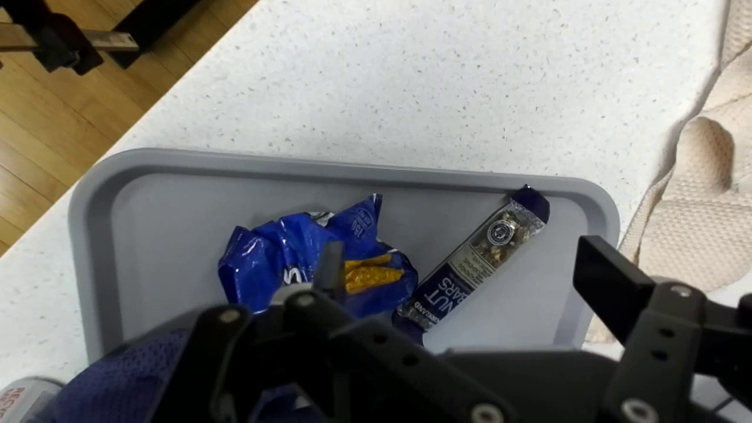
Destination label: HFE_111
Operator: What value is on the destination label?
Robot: HFE_111
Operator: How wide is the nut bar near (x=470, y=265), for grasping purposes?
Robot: Close to 3cm.
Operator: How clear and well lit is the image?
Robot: The scene is brightly lit and mostly clear, though a little soft.
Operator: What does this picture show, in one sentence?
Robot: A grey tray on a speckled white surface holds a blue snack bag and a wrapped bar, with black gripper parts in the foreground and beige fabric to the right.
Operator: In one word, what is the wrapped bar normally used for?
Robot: Eating
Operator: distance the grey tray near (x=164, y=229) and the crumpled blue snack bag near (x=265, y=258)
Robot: Close to 9cm.
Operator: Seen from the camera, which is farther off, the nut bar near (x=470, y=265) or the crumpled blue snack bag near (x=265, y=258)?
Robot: I think the nut bar.
